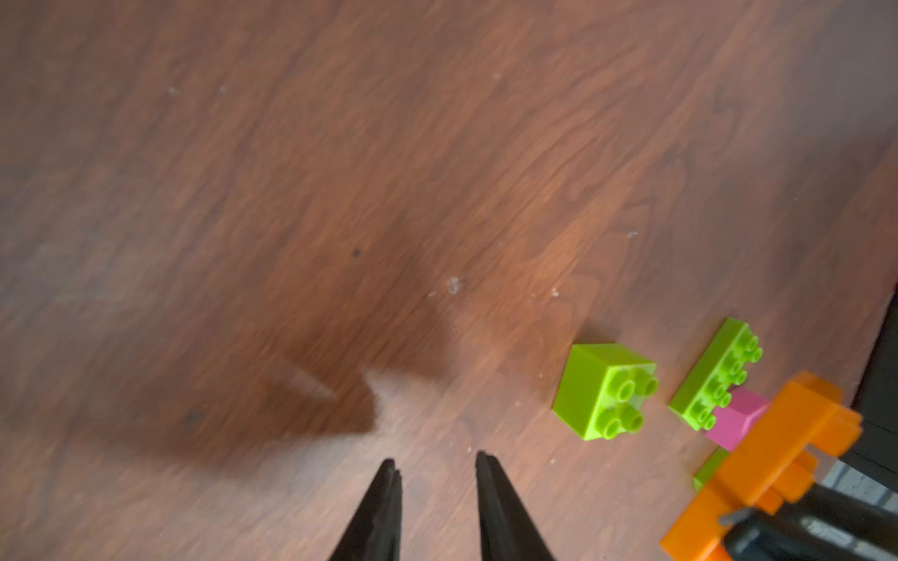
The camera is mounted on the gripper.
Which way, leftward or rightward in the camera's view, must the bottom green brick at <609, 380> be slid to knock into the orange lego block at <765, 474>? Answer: Rightward.
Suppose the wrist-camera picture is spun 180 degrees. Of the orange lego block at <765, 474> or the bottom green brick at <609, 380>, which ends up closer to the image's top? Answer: The orange lego block.
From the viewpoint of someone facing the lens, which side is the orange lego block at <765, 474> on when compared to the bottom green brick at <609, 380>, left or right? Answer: Left.
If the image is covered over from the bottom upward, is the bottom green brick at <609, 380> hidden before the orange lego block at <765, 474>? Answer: No.
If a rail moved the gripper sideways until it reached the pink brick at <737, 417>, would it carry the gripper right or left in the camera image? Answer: Right.
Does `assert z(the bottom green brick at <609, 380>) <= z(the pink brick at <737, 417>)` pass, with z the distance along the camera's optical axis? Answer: Yes.
